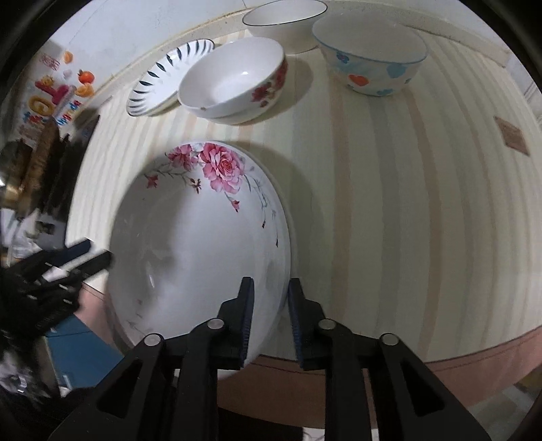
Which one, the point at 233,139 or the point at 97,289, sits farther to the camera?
the point at 97,289

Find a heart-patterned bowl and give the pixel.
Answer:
(369, 54)

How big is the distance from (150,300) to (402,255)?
0.775 ft

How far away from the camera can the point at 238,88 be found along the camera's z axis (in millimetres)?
208

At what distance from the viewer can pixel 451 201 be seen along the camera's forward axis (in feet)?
0.452

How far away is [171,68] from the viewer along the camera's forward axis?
27.9 cm

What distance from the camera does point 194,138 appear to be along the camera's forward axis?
0.726ft

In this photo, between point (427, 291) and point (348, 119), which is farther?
point (348, 119)

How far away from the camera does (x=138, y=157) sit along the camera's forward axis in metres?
0.252

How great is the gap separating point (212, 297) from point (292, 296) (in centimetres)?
9.2

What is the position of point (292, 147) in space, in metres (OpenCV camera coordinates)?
(0.019, -0.078, 0.186)

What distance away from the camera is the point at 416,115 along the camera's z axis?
15.5 cm

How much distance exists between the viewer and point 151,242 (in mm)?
183

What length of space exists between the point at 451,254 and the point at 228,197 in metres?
0.195

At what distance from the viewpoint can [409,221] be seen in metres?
0.149

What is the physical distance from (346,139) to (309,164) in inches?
1.71

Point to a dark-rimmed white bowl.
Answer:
(282, 22)

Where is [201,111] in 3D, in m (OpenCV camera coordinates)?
(-0.063, -0.106, 0.158)

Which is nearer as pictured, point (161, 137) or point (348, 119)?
point (348, 119)
